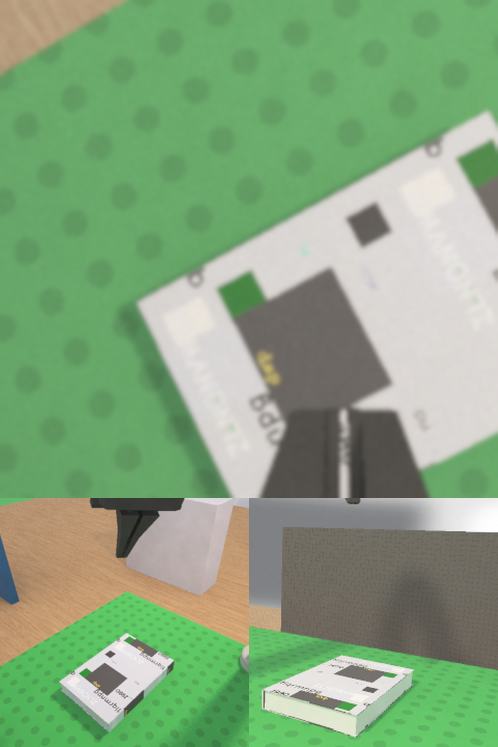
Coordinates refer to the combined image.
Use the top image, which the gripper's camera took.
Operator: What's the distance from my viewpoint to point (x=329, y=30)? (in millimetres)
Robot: about 363 mm
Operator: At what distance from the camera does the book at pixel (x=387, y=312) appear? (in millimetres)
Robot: about 331 mm
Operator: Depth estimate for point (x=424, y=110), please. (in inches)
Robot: about 13.8 in
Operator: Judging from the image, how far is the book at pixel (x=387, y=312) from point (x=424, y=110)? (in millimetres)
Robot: about 102 mm
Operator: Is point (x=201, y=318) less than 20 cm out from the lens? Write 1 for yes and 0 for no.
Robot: 0
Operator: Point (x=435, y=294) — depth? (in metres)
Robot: about 0.326 m
